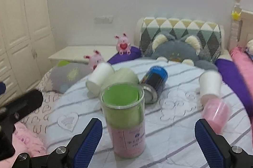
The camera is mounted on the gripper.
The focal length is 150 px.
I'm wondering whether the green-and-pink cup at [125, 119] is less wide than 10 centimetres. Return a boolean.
true
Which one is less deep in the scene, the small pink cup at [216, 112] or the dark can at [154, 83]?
the small pink cup
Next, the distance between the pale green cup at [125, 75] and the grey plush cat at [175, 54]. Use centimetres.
67.8 centimetres
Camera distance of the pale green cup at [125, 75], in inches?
15.1 inches
